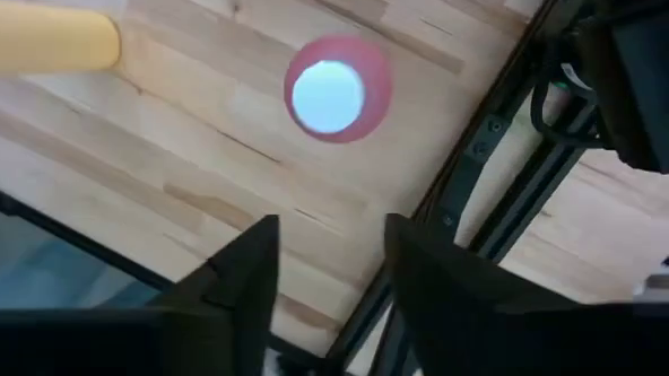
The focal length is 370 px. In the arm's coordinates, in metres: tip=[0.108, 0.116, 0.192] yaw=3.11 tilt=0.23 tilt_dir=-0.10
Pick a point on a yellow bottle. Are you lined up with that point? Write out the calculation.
Yellow bottle: at (9, 37)
Going straight down, the gripper lands at: (375, 110)
Gap right in the picture ≈ -0.225 m
Gap up in the picture ≈ 0.055 m
Picture right, in the arm's axes = (cos(yaw), sin(yaw)) = (cos(3.11), sin(3.11)) = (-1.000, 0.032)
Picture up, in the arm's axes = (-sin(yaw), cos(yaw)) = (-0.032, -1.000)
Move = gap right × picture right + gap up × picture up = -0.225 × (-1.000, 0.032) + 0.055 × (-0.032, -1.000) = (0.223, -0.062) m
New position = tip + move = (0.108, 0.116) + (0.223, -0.062) = (0.331, 0.054) m
Length of the move = √(0.223² + (-0.062)²) = 0.231 m
Lined up (within 0.02 m)? 0.231 ≥ 0.02, so no
